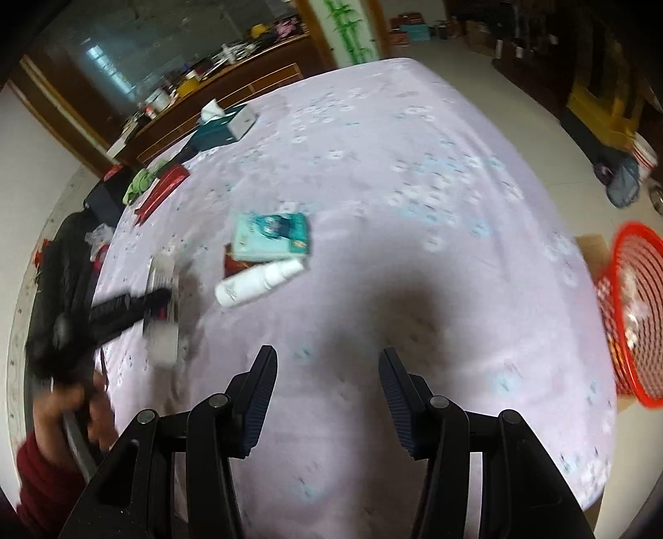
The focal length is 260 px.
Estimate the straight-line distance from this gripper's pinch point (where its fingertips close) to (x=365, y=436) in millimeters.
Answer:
100

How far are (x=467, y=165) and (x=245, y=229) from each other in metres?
0.265

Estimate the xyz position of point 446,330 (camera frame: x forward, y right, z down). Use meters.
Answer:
(0.188, 0.098, 0.036)

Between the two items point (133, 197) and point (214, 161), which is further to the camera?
point (133, 197)

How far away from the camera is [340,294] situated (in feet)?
0.770

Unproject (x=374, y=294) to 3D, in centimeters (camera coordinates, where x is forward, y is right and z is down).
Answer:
(22.4, 4.2, 0.7)

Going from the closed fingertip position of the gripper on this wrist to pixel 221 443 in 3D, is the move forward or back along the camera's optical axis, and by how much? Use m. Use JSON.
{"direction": "back", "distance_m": 0.068}

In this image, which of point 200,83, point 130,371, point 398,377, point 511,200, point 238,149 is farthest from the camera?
point 200,83

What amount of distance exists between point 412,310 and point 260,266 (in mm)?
150

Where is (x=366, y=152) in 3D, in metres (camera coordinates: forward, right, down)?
(0.307, 0.053, -0.180)

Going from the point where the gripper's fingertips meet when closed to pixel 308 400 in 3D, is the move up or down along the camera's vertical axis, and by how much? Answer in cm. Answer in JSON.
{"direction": "down", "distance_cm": 6.2}

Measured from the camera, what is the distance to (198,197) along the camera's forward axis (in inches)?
16.03

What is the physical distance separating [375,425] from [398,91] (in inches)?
20.31

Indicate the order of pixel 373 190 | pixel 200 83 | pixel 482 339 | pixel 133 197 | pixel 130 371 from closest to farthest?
1. pixel 482 339
2. pixel 373 190
3. pixel 130 371
4. pixel 133 197
5. pixel 200 83

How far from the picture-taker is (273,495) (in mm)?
172

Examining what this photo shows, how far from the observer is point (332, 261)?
0.252 meters

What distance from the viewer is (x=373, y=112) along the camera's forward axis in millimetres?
347

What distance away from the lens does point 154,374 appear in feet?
0.913

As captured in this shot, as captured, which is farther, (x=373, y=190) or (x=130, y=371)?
(x=130, y=371)

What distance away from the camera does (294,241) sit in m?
0.252

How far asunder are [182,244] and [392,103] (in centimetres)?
42.7

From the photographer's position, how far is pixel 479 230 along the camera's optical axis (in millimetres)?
211

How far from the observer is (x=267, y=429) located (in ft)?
0.666

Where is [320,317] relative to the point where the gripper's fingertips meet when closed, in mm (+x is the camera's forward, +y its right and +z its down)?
(103, -6, -8)

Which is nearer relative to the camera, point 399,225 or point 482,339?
point 482,339

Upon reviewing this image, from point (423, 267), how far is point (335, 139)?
9.94 inches

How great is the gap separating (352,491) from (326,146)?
417 mm
